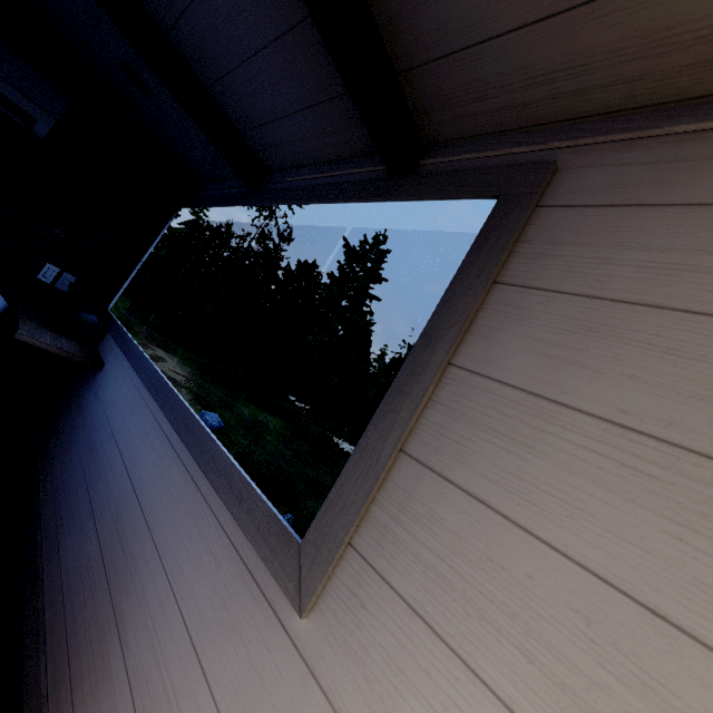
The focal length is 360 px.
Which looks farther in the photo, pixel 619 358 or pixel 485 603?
pixel 619 358

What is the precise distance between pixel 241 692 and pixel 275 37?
184cm

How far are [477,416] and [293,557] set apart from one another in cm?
50

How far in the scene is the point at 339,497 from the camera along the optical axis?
79 cm

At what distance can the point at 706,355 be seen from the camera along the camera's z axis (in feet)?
1.78

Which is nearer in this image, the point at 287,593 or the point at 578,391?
the point at 578,391

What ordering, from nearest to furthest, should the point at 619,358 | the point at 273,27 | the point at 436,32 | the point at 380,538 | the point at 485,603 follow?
the point at 485,603 → the point at 619,358 → the point at 380,538 → the point at 436,32 → the point at 273,27

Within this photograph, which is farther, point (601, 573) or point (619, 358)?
point (619, 358)

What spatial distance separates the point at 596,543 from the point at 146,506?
52.3 inches

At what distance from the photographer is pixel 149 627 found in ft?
3.19

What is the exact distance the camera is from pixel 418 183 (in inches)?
44.7

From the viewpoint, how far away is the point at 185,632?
893 millimetres

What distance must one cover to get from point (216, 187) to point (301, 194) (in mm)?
1213

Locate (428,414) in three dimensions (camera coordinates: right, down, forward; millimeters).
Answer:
(156, 127, 772)

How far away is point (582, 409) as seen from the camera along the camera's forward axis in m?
0.61

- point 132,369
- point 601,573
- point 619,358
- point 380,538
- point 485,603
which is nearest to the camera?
point 601,573

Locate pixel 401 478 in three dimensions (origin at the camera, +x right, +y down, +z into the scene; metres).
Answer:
(0.09, 0.25, 0.74)

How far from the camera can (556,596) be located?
52 centimetres

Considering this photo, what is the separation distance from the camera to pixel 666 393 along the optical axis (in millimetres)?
552

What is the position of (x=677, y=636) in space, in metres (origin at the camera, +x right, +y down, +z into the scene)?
(0.40, 0.35, 0.44)

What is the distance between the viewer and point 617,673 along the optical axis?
0.45 meters

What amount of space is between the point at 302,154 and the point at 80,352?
182 cm

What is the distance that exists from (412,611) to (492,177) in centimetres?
102
